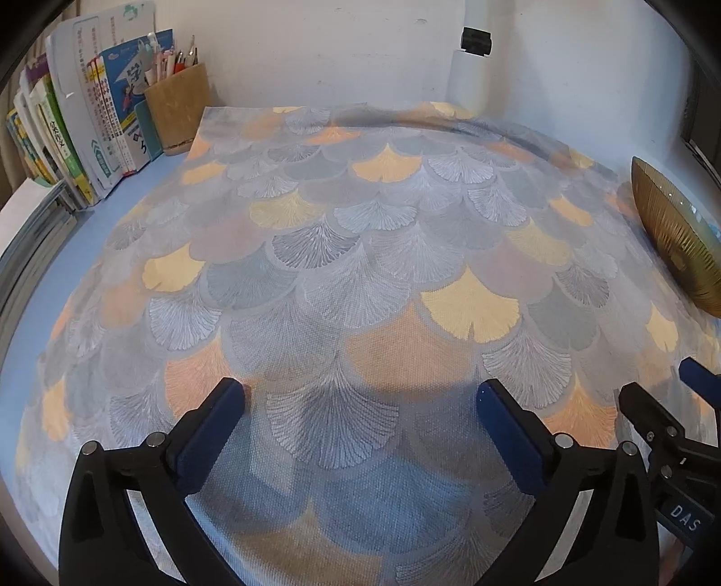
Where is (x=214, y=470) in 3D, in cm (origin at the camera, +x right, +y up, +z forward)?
(-6.0, -7.0, 8.8)

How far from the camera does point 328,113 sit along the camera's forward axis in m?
0.252

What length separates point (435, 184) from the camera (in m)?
0.196

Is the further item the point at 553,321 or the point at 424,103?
the point at 424,103

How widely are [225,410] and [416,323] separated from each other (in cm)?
9.3

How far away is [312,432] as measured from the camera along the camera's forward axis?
10.1 cm

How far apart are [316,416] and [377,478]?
35 mm

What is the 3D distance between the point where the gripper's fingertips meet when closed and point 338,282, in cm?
4.8

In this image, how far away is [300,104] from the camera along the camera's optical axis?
12.51 inches

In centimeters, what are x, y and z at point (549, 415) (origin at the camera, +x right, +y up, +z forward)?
(9.1, -5.4, 10.0)

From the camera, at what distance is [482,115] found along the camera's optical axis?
8.86 inches

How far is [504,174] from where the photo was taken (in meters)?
0.197

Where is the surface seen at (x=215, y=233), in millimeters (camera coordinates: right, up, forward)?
(-100, 47, 173)

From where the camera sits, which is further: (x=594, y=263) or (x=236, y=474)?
(x=594, y=263)

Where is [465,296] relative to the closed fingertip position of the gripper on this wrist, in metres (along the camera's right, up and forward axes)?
(0.058, 0.037, 0.011)

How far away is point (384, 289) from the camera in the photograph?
0.144 meters

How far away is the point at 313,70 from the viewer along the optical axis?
0.276 metres

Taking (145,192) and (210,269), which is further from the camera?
(145,192)

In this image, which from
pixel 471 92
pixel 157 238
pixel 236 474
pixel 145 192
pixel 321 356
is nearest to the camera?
pixel 236 474

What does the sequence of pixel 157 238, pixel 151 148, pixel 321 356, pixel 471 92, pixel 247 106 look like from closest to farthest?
pixel 321 356
pixel 157 238
pixel 471 92
pixel 151 148
pixel 247 106

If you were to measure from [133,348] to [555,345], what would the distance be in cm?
23.7

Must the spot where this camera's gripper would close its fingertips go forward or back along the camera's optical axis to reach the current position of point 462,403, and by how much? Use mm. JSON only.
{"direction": "back", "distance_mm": 23}

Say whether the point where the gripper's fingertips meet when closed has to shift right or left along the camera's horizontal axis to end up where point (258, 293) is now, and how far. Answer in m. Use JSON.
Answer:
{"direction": "left", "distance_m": 0.052}

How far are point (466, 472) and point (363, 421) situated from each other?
0.157 feet

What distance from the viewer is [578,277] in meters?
0.150

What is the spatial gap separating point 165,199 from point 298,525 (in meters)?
0.284

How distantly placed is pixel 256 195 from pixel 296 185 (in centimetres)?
3.3
